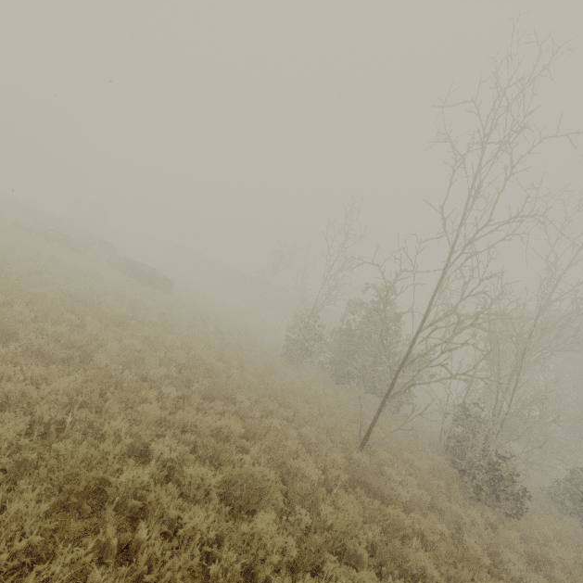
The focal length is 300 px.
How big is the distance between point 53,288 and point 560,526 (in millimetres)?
20504

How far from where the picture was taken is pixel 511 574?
6.76 m

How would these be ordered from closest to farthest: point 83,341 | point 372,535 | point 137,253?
point 372,535 < point 83,341 < point 137,253

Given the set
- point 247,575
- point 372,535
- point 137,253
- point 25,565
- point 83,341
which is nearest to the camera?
point 25,565

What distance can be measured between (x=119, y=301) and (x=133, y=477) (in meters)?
12.4

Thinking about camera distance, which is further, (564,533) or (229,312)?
(229,312)

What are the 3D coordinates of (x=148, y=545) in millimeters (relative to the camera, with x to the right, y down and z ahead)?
(-1804, 3215, 3720)

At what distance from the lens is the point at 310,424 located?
10.3 m

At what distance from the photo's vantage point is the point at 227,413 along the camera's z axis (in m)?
7.57

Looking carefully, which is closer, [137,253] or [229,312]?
[229,312]

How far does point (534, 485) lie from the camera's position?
16.2 meters

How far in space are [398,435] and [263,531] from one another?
33.5ft

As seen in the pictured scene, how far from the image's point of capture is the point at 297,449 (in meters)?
7.69

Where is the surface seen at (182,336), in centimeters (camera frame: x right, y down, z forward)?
(-488, 205, 1318)

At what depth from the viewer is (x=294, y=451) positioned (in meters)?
8.00

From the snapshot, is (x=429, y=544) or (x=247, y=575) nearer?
(x=247, y=575)

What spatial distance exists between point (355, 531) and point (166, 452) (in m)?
3.82

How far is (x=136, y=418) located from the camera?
6.25m

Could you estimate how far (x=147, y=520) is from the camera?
13.7 ft
